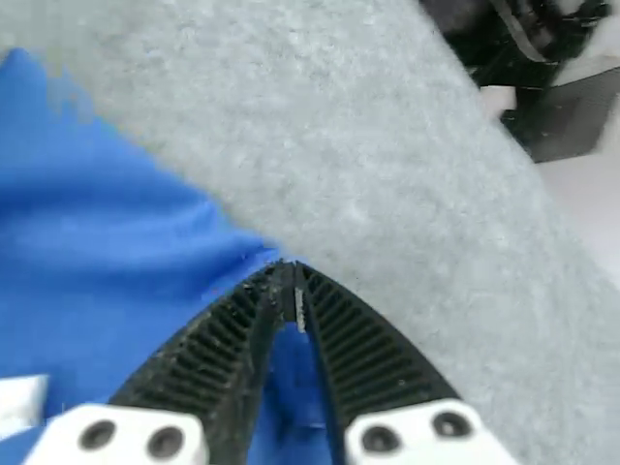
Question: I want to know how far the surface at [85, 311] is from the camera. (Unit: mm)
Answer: 159 millimeters

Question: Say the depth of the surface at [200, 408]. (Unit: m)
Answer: 0.082 meters

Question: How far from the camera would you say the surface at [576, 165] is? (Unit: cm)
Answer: 95.0 centimeters

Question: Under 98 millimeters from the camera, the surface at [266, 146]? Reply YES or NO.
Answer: NO

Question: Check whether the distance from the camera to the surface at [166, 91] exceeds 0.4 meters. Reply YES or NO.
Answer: NO

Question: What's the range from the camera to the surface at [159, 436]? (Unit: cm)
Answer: 7.4 centimeters

